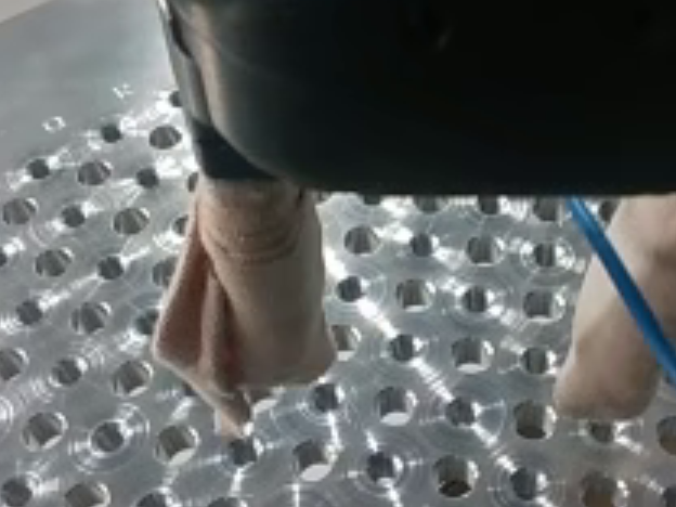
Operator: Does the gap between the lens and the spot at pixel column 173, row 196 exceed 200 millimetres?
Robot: yes
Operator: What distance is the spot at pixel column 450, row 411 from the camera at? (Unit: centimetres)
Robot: Estimated at 19.8 centimetres.
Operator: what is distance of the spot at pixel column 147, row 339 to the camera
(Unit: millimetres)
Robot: It's about 218 millimetres away.
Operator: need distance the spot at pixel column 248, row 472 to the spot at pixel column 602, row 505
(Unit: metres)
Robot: 0.069 metres or so.
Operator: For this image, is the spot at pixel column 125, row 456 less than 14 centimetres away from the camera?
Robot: no
